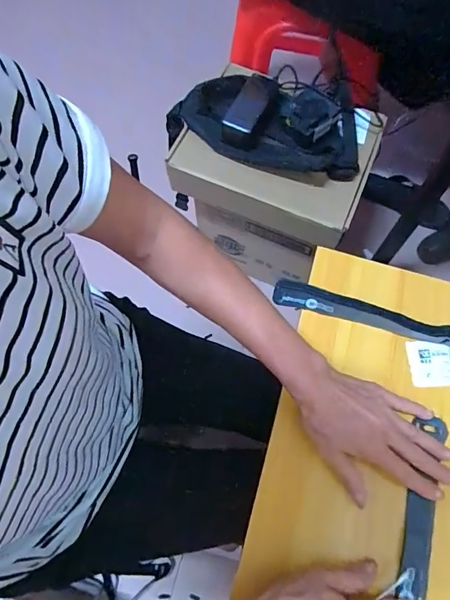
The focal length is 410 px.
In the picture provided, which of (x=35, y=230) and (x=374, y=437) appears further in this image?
(x=374, y=437)

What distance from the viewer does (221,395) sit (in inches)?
22.30

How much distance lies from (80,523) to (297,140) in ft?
2.052

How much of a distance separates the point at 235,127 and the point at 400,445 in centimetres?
55.2

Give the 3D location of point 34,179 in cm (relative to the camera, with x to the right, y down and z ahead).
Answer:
(-11.3, -7.3, 26.0)

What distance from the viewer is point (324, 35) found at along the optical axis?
2.538 feet

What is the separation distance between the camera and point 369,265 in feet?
1.580

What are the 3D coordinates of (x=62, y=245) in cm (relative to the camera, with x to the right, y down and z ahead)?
(-11.1, -3.9, 30.1)

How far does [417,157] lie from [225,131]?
605 millimetres

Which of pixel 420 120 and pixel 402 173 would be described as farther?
pixel 402 173

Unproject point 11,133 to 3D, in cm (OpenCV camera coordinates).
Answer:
(-11.5, -9.2, 23.6)

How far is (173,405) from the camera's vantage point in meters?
0.573

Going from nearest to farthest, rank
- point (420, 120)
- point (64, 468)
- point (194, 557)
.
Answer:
point (64, 468) → point (194, 557) → point (420, 120)

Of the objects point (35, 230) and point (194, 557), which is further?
point (194, 557)

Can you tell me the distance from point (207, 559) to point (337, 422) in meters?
0.599

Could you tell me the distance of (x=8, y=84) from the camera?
9.19 inches

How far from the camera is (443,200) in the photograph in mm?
1109

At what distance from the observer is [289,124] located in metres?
0.697

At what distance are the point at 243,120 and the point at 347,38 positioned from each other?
287mm

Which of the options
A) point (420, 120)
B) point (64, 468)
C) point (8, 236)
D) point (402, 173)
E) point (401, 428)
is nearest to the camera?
point (8, 236)

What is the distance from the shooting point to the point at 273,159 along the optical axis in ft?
2.305

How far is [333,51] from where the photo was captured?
2.633 feet

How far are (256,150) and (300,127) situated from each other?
8.6 centimetres
